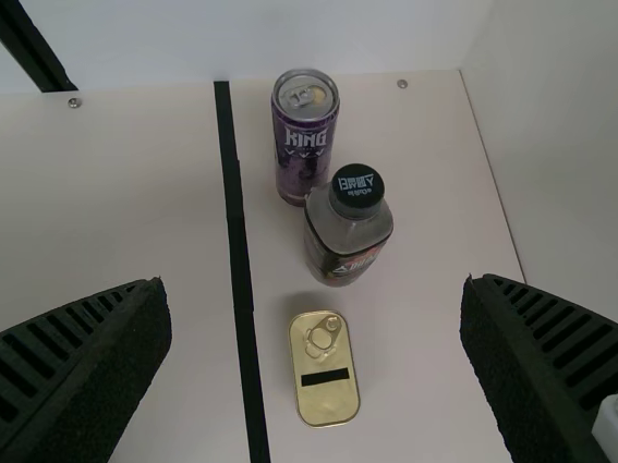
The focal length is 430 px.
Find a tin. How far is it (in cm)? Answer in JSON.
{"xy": [327, 392], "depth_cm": 37.6}
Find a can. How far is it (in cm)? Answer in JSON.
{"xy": [305, 100], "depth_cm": 34.9}
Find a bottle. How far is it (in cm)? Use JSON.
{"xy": [349, 222], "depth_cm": 32.7}
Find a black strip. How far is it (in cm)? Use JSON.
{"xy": [259, 452], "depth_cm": 39.5}
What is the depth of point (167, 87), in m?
0.514
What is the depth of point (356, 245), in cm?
34.3
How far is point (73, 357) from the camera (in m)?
0.078
